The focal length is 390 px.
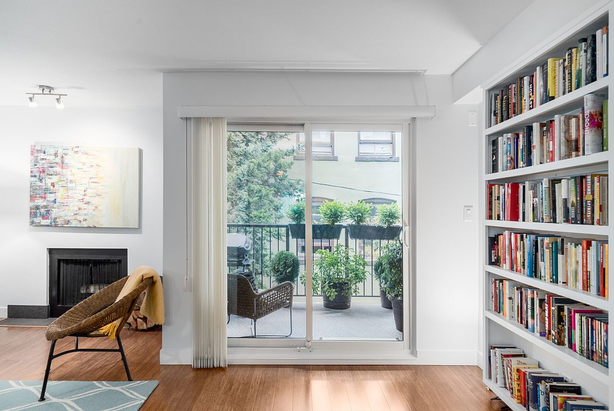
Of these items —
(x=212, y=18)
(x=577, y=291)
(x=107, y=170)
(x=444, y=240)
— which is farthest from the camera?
(x=107, y=170)

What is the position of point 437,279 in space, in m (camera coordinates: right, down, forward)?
(1.17, 0.66, 3.49)

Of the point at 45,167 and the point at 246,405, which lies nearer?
the point at 246,405

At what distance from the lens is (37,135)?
475 centimetres

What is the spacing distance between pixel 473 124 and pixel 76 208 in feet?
14.6

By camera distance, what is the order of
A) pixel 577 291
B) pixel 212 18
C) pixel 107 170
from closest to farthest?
pixel 577 291 → pixel 212 18 → pixel 107 170

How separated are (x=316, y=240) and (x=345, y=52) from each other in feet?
5.35

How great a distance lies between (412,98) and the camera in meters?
3.50

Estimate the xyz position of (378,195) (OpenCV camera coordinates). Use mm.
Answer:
(660, -95, 3617)

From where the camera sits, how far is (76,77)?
3.60 m

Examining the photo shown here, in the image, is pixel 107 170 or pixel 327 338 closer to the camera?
pixel 327 338

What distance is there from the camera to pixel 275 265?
3.63m

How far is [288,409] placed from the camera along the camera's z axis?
2663 millimetres

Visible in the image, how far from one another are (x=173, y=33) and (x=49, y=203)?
3.19m

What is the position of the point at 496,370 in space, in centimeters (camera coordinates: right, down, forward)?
(134, 116, 275)

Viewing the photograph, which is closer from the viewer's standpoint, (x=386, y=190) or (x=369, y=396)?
(x=369, y=396)

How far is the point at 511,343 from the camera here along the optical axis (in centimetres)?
286

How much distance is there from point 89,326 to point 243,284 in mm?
1247

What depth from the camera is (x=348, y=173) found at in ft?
11.9

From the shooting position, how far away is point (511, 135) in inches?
101

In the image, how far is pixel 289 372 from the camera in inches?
130

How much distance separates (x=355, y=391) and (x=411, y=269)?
3.88 feet

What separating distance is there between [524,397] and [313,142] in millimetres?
2499
